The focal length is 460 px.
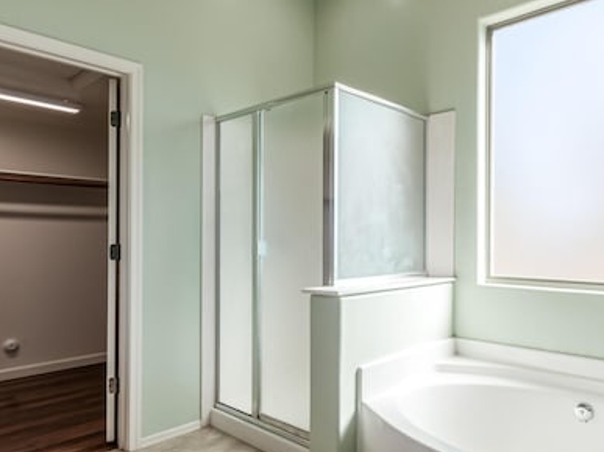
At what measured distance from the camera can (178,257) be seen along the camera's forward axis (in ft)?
9.48

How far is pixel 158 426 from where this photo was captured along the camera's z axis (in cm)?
278

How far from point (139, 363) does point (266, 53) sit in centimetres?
217

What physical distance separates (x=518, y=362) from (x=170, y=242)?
2060 mm

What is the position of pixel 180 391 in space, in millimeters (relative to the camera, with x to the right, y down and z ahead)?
(-708, 998, 2872)

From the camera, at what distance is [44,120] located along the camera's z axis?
460 cm

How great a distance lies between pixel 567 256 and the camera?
2.18 metres

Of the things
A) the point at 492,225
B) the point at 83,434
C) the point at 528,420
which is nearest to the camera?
the point at 528,420

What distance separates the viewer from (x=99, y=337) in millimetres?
4790

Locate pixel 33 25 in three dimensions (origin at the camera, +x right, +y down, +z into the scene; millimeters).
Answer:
(-1245, -945, 2465)

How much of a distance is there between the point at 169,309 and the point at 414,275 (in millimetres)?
1446

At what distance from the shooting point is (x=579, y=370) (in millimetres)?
1984

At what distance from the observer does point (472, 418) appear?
2.08 metres

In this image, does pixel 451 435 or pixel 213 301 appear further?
pixel 213 301

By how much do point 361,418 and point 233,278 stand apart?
1.27 meters

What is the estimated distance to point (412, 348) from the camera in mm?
2274

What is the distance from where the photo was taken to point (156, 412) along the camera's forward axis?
2.77 m

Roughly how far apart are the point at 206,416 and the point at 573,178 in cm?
255

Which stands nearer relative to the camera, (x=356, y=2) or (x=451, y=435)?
(x=451, y=435)

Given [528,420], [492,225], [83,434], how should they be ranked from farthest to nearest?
[83,434]
[492,225]
[528,420]

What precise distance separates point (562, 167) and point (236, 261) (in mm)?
1925

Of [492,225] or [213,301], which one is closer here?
[492,225]

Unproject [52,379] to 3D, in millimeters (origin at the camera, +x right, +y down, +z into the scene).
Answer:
(-2075, 1314, 4247)
